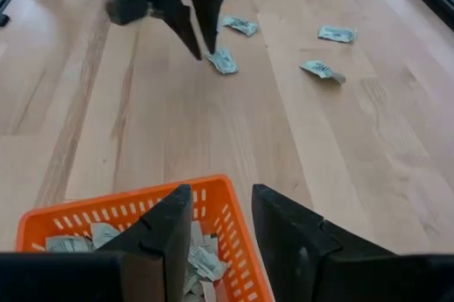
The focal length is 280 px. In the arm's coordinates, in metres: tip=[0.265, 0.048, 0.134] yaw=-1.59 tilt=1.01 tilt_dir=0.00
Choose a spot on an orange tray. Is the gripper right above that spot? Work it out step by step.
Orange tray: at (117, 209)
Where the gripper would land: (211, 274)
Offset right in the picture ≈ -0.071 m
Offset up in the picture ≈ 0.041 m
Picture right, in the arm's axes = (cos(yaw), sin(yaw)) = (cos(-1.59), sin(-1.59)) = (-0.019, -1.000)
Picture up, in the arm's axes = (-sin(yaw), cos(yaw)) = (1.000, -0.019)
Move = offset right × picture right + offset up × picture up = -0.071 × (-0.019, -1.000) + 0.041 × (1.000, -0.019) = (0.042, 0.070) m
Target = tip + move = (0.265, 0.048) + (0.042, 0.070) = (0.307, 0.118) m
Distance to move = √(0.042² + 0.070²) = 0.082 m
Lined up (within 0.02 m)? 0.082 ≥ 0.02, so no
